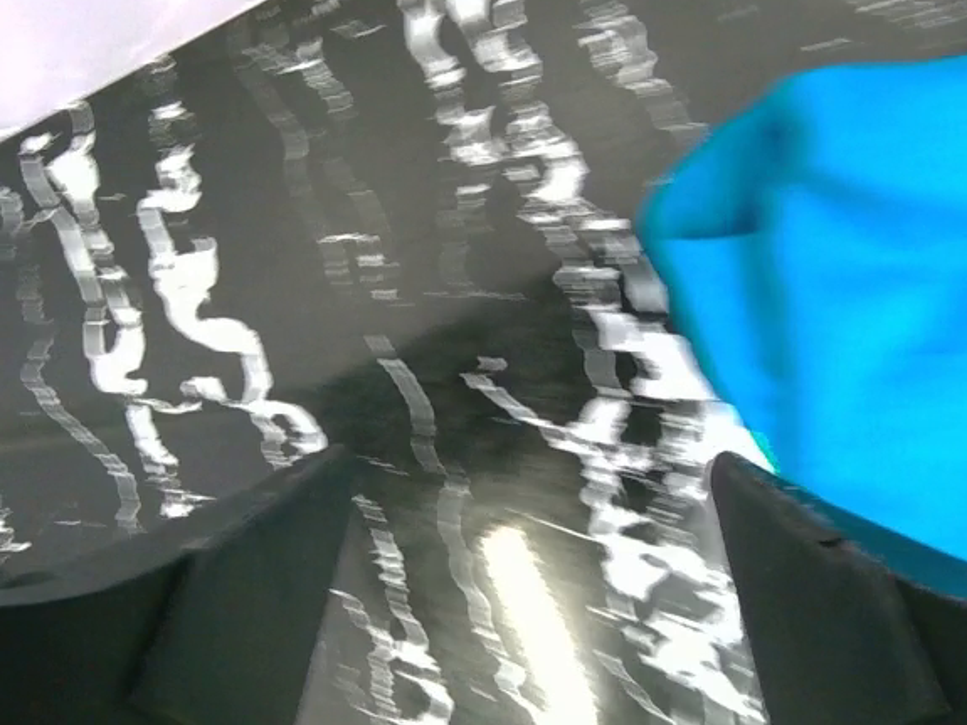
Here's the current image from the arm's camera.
Could you work out how far sideways the hand has to go to line up with the teal cloth located at (861, 248)?
(A) left 3.8 inches (B) right 3.8 inches

B

How far is it, along the gripper's heading, from the fingertips to the teal cloth located at (861, 248)?
(A) 13.0 inches (B) 27.3 inches (C) 2.9 inches (D) 6.2 inches

C

